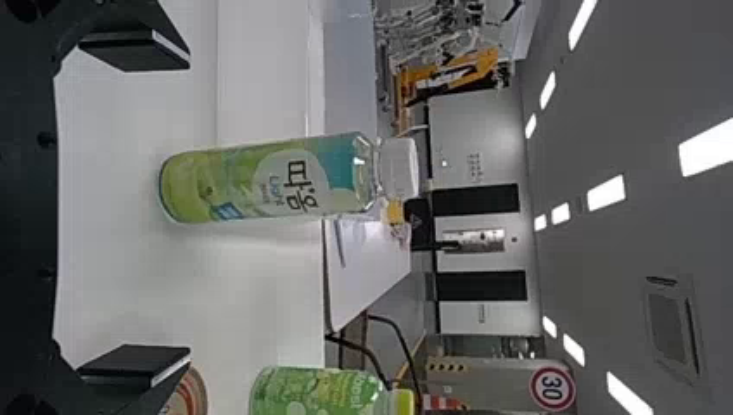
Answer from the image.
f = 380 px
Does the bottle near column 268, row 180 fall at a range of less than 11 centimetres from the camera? No
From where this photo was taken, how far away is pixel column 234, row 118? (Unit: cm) 33.0
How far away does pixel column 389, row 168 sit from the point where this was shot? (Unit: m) 0.230
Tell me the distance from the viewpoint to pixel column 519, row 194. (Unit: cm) 682.5
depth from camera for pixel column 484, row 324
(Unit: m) 6.935
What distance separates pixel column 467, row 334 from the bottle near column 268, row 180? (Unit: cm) 736.9
